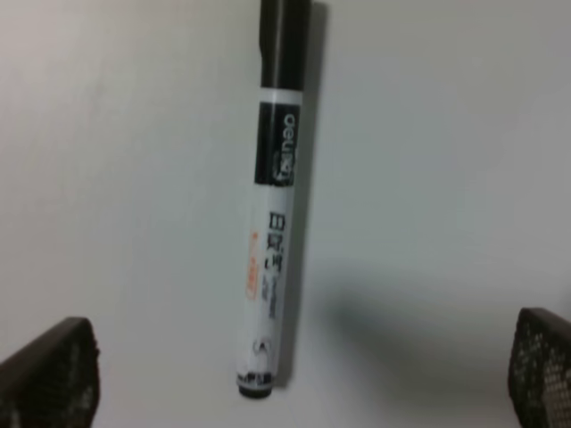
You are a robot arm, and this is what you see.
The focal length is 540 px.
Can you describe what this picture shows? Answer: A black and white marker with its cap on lies on a plain light surface, with dark gripper fingertips showing at the lower corners.
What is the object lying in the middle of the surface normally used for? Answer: It is used for writing or drawing.
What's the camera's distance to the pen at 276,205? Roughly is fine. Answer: 19cm.
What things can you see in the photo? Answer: A marker, a pale surface, and dark gripper tips
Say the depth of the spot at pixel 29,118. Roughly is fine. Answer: 20cm.
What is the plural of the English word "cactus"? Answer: Cacti or cactuses
